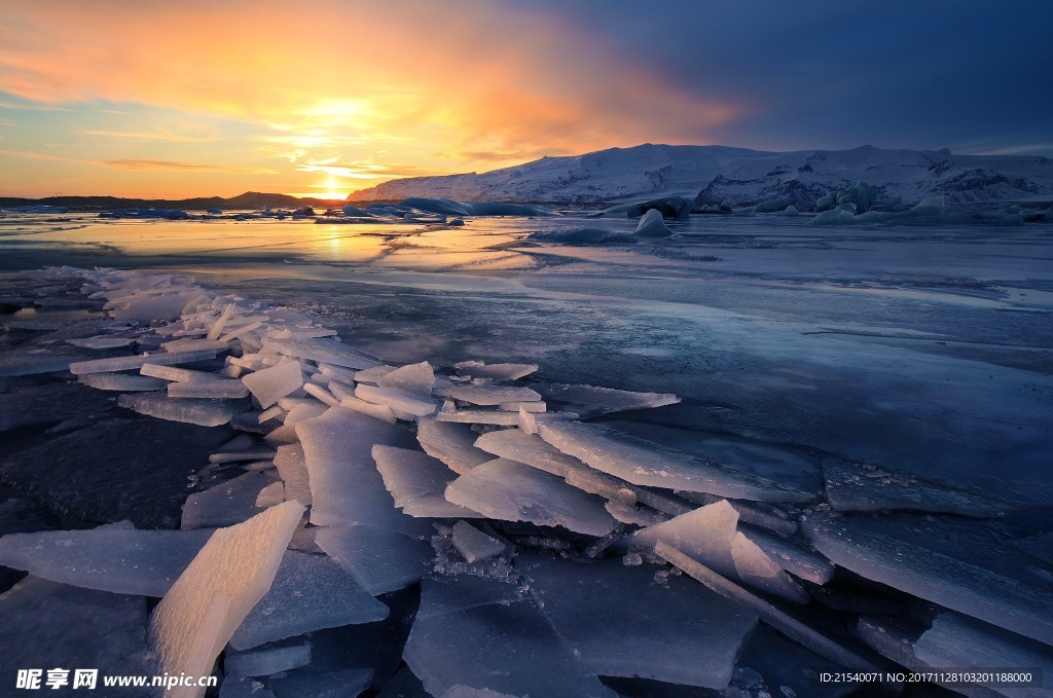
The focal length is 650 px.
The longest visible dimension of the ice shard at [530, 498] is 0.45 metres.
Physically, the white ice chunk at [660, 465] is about 0.84 metres in length.
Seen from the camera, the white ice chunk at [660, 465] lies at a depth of 1.94 metres.
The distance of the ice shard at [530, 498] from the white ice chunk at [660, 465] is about 0.43 metres.
